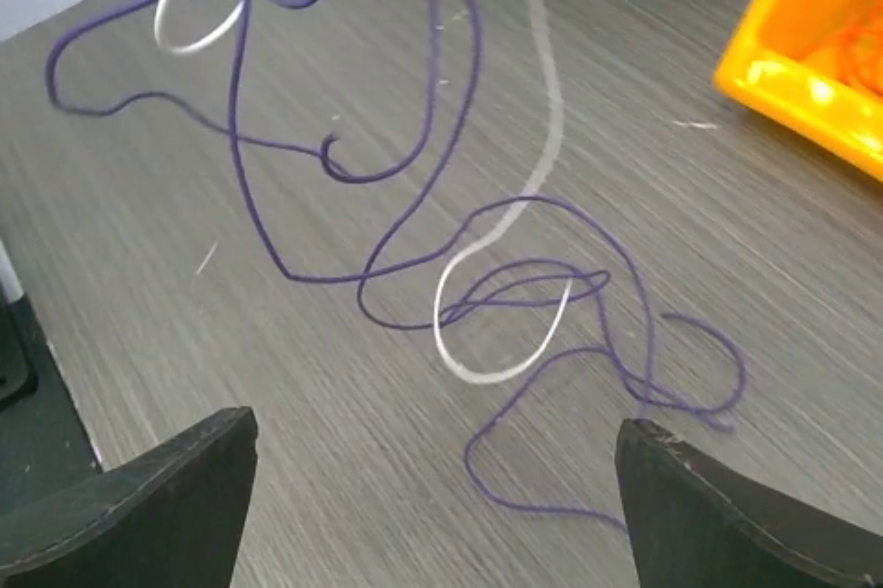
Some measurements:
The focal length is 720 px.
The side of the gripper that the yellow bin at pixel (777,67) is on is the right.
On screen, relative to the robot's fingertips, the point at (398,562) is lower.
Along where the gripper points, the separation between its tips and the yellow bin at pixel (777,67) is 26.5 centimeters.
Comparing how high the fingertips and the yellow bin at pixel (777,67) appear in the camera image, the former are lower.
